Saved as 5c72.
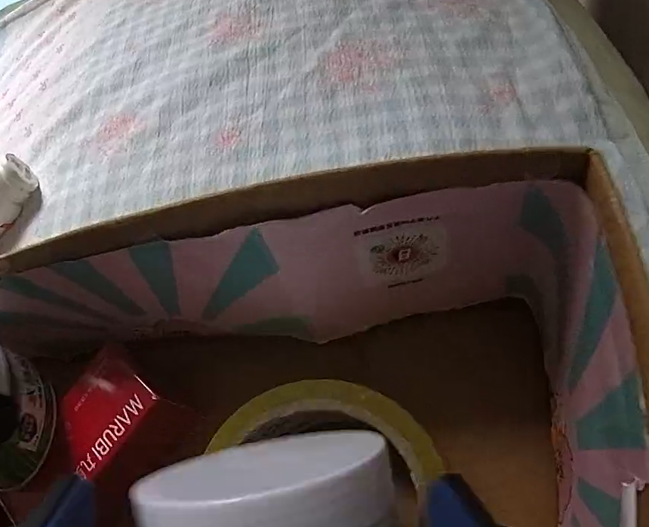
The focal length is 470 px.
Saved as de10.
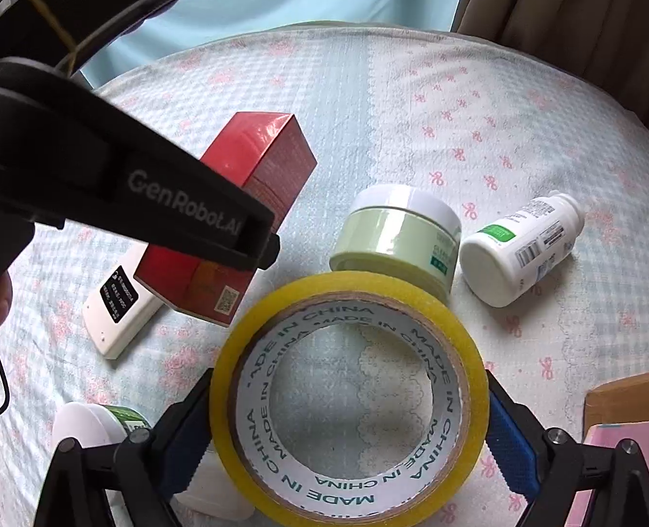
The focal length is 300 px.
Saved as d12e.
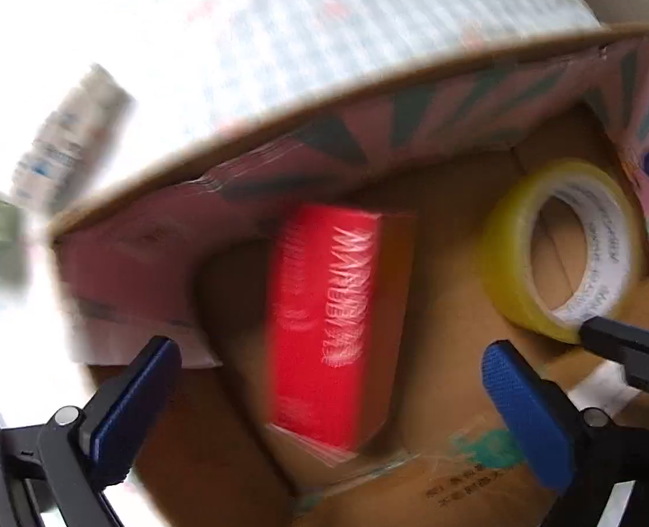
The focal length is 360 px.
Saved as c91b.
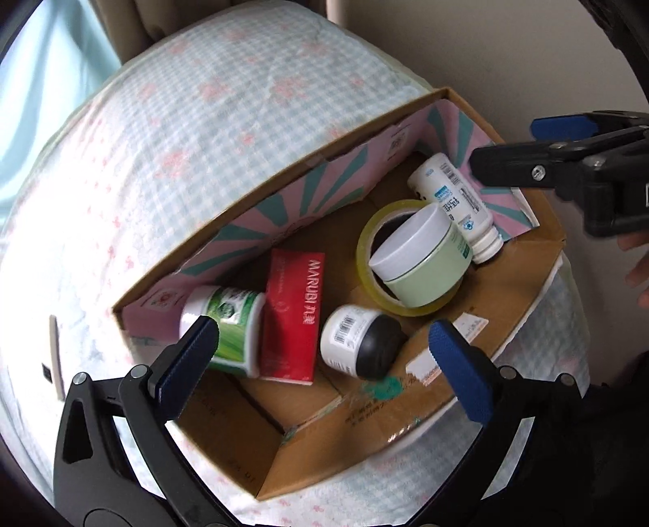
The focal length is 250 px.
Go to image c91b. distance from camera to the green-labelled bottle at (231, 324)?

Around 15.3 centimeters.

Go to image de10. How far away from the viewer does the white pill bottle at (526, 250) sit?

14.5 centimeters.

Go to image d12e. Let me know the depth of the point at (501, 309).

17.8 centimeters from the camera.

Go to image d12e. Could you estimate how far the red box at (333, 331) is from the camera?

It's roughly 14.7 centimeters from the lens.

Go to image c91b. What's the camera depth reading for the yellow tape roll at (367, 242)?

It's about 19.5 centimeters away.

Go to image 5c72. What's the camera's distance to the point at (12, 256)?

Roughly 14.4 centimeters.

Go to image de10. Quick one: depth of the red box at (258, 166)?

12.6 centimeters.

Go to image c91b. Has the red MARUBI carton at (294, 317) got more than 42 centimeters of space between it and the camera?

No.

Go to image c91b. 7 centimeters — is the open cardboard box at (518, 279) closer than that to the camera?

No.

